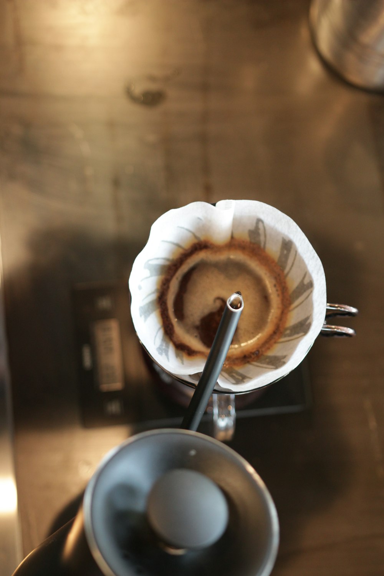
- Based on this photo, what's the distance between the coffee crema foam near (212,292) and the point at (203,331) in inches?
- 1.1 inches
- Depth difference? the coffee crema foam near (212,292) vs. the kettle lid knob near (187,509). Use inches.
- 6.5 inches
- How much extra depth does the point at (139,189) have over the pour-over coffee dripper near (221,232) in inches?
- 3.0 inches
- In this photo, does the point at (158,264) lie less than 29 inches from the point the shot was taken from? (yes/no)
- yes
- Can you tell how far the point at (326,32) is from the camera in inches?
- 21.7 inches
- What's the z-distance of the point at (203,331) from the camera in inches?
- 18.2 inches
